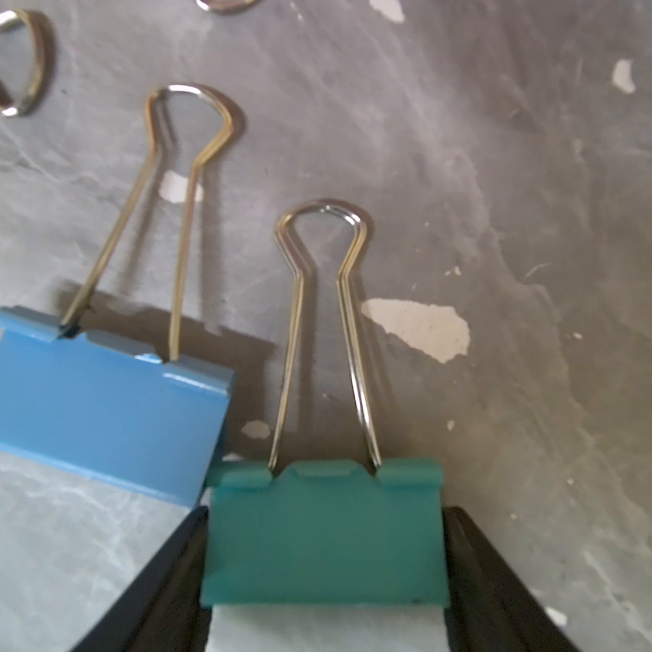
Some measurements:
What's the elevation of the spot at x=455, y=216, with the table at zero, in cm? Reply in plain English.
Its height is 0.0 cm.
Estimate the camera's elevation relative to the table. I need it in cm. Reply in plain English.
It's 9.2 cm up.
